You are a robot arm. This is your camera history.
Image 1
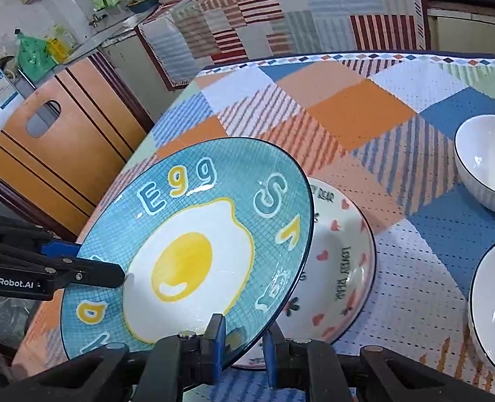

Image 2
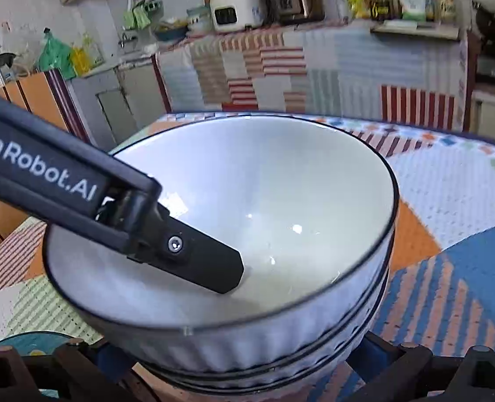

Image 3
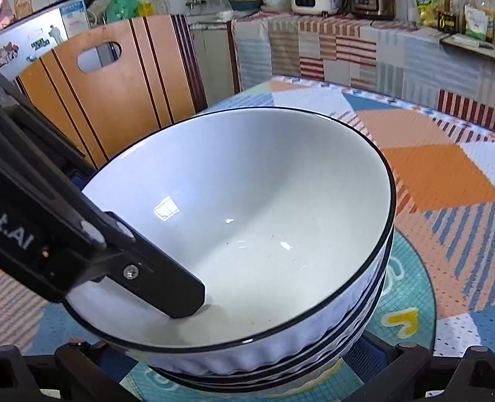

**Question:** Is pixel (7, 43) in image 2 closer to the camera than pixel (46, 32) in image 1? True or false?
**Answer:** true

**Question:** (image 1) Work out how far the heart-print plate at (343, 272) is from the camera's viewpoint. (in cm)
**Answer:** 27.2 centimetres

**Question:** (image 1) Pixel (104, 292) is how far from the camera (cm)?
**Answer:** 21.8 centimetres

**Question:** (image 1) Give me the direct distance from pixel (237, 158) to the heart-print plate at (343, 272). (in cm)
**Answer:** 13.6 centimetres

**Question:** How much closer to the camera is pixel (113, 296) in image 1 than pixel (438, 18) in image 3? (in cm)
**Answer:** 90.4 centimetres

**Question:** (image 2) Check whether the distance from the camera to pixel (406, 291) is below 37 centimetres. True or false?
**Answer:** true

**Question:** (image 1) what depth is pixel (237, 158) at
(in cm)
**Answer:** 22.4 centimetres

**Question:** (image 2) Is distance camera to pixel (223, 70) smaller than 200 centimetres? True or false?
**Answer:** true

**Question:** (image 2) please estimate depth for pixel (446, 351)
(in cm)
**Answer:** 16.5 centimetres

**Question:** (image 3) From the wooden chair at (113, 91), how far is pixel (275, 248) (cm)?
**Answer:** 61.7 centimetres

